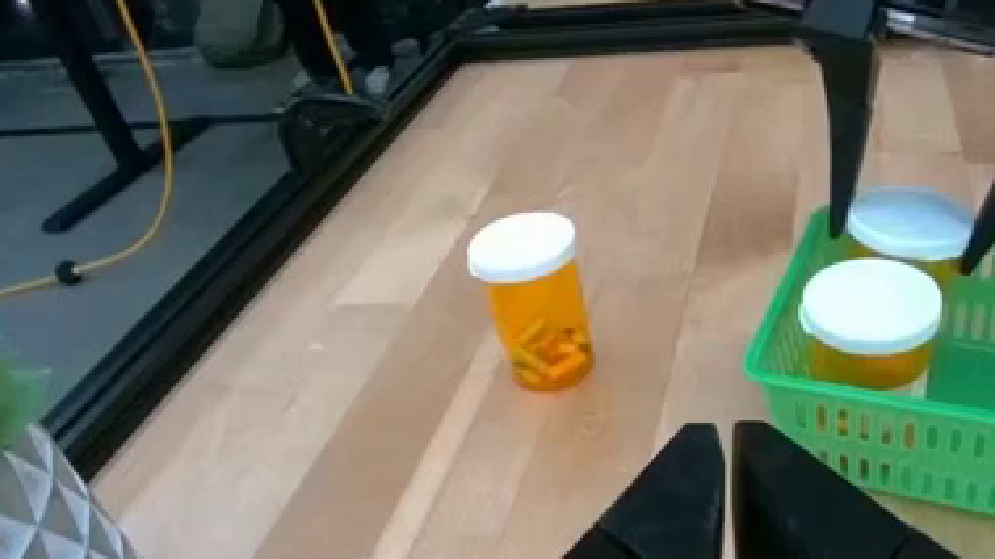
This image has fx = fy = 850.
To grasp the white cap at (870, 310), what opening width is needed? 4.5 centimeters.
